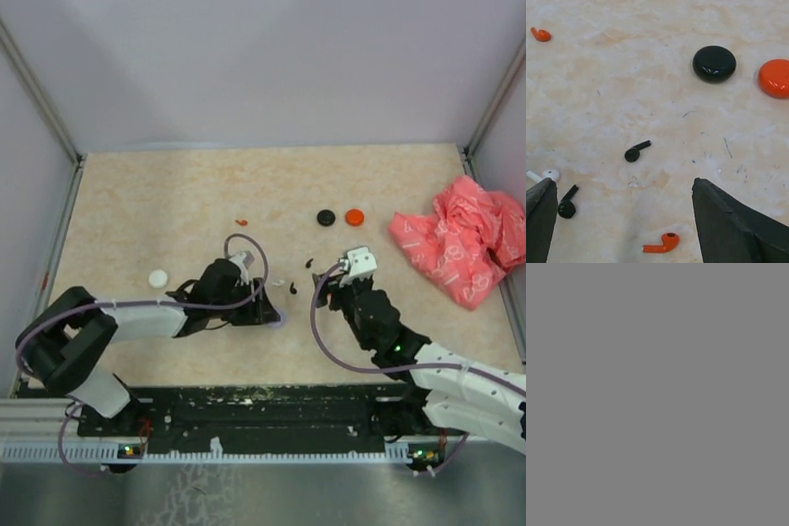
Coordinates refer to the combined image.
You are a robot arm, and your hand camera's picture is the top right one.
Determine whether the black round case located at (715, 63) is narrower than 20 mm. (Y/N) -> N
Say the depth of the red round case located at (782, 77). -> It's about 34.6 cm away.
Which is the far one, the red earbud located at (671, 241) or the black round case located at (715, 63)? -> That would be the black round case.
